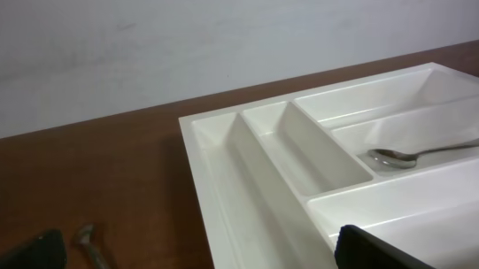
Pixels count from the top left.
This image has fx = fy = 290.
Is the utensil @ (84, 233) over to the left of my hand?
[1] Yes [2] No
[1] Yes

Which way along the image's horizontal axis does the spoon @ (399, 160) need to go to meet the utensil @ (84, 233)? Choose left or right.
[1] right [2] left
[2] left

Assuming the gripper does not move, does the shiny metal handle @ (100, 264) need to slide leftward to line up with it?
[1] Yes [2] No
[2] No

